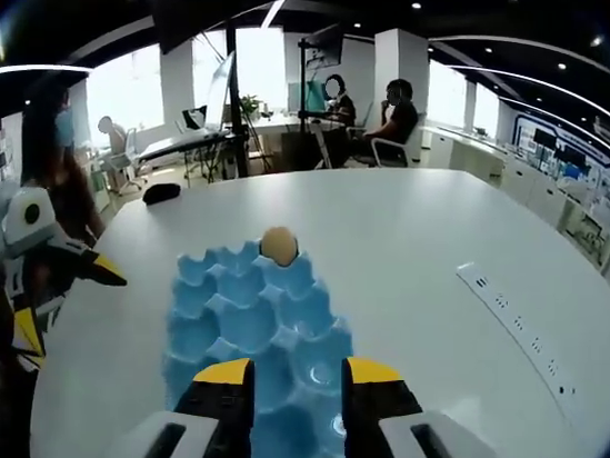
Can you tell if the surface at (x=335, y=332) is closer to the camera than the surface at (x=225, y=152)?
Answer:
Yes
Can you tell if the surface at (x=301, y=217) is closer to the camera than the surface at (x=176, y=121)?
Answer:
Yes
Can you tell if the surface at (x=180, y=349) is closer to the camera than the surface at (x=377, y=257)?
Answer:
Yes
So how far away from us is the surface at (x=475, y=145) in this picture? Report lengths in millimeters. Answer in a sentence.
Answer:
From the lens, the surface at (x=475, y=145) is about 2285 mm away.
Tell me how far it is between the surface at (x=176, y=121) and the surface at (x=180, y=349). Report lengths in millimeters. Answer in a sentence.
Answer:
The distance separating the surface at (x=176, y=121) and the surface at (x=180, y=349) is roughly 4668 mm.
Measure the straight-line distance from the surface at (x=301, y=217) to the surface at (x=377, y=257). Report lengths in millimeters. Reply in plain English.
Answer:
Straight-line distance, the surface at (x=301, y=217) to the surface at (x=377, y=257): 148 mm.
